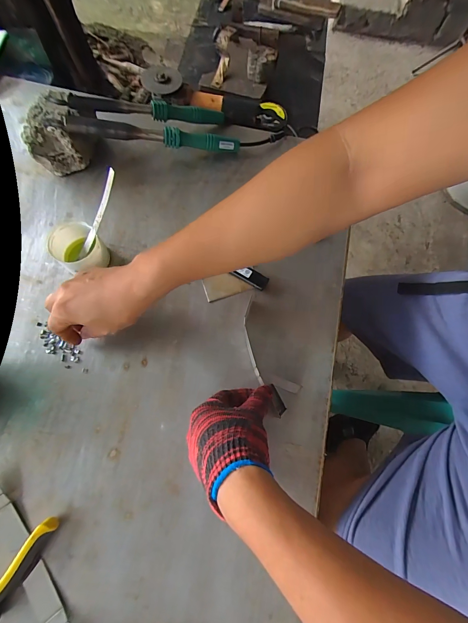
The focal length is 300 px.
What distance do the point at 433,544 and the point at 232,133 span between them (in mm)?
649

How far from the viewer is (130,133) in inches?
18.14

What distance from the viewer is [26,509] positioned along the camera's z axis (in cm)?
34.1

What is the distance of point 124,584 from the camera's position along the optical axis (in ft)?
1.062

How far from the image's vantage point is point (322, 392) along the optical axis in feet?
1.312

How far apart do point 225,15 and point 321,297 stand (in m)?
0.995

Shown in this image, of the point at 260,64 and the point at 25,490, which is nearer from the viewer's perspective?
the point at 25,490

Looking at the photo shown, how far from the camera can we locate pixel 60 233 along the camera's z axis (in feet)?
1.339

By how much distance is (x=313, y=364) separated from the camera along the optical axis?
418 millimetres

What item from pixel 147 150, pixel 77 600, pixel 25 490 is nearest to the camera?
pixel 77 600

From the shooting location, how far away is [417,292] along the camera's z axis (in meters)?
0.522

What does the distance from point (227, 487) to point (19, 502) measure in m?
0.276

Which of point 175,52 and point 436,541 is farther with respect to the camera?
point 175,52

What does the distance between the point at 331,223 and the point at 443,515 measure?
35.2 centimetres

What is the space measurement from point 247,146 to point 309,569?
56.5 cm

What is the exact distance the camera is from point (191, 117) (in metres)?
0.513

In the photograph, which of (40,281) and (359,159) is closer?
(359,159)

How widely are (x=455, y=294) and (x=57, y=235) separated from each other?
61.4cm

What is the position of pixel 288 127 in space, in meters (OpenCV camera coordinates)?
(0.137, -0.468, 0.748)

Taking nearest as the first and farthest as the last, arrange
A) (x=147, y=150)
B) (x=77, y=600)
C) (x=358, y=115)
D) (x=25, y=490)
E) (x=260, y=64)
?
(x=358, y=115) < (x=77, y=600) < (x=25, y=490) < (x=147, y=150) < (x=260, y=64)

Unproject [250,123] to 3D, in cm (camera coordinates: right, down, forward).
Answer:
(4.3, -47.6, 74.5)

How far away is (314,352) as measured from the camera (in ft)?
1.394

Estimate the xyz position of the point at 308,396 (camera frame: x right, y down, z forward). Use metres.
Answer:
(0.100, 0.115, 0.397)
